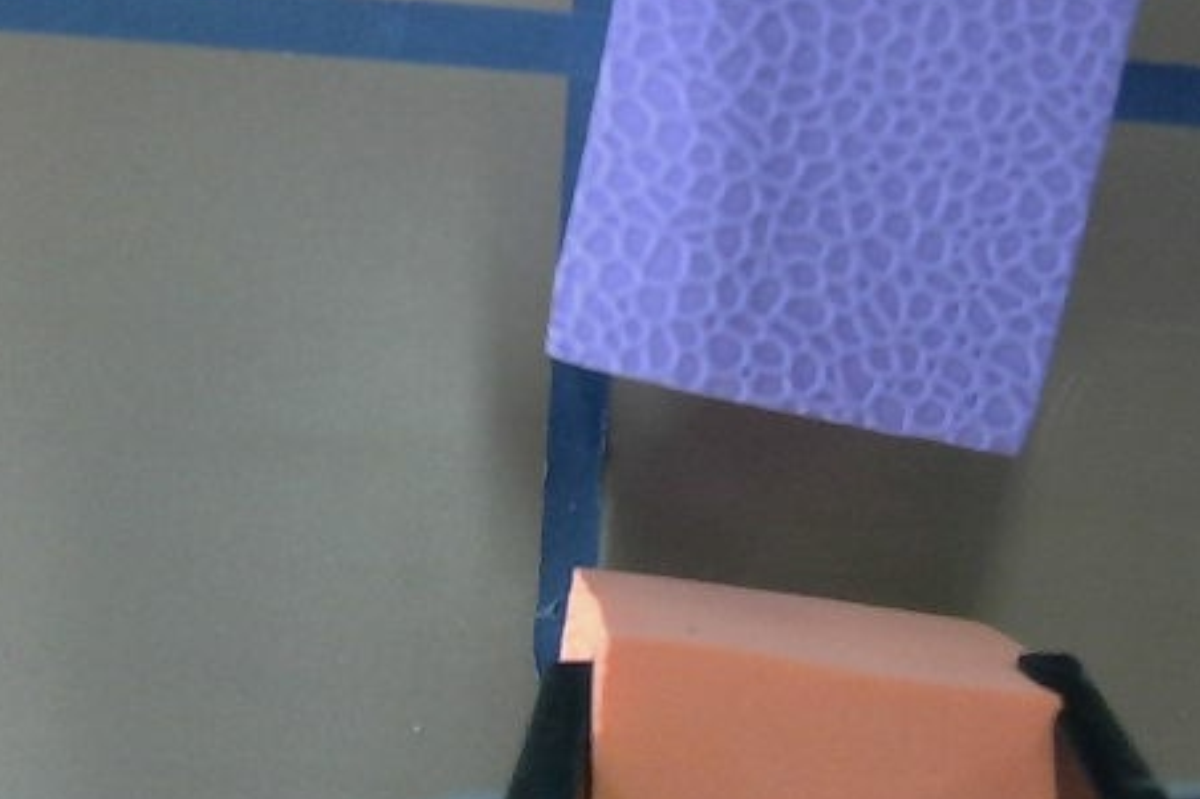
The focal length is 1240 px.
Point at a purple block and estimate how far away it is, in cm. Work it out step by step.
Pixel: (858, 86)
Opposite edges: (598, 99), (1083, 214)
Span in pixels = √((1083 − 598)² + (214 − 99)²) = 498 px
Actual span ≈ 5.8 cm
Depth = focal length × actual span / span in pixels = 1240 × 5.8 / 498 = 14.4 cm
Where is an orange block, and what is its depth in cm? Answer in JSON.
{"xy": [824, 776], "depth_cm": 13.2}
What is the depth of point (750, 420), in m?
0.211
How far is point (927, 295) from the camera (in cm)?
14.5
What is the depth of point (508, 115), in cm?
20.0
